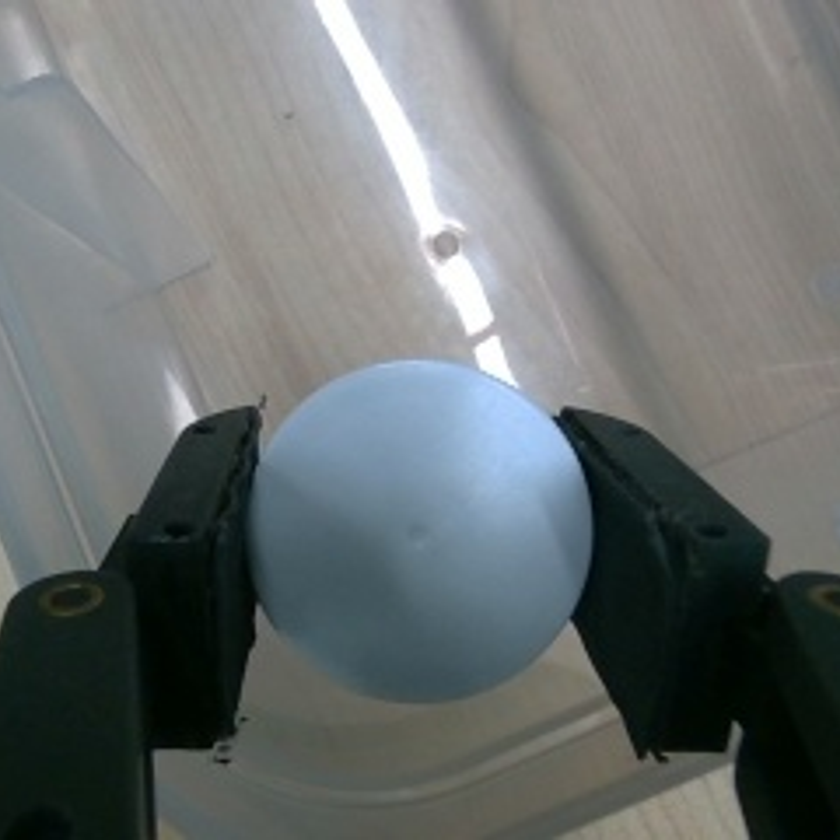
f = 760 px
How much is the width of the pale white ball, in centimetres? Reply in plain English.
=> The real width of the pale white ball is roughly 4cm.
